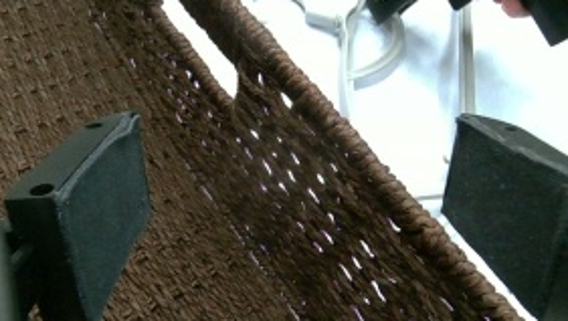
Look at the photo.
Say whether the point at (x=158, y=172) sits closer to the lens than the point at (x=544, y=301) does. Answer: no
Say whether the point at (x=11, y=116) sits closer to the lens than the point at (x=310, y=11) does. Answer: yes
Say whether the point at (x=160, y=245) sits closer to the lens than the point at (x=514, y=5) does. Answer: yes
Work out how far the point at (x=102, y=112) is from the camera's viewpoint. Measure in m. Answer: The distance from the camera to the point at (x=102, y=112) is 0.267m.
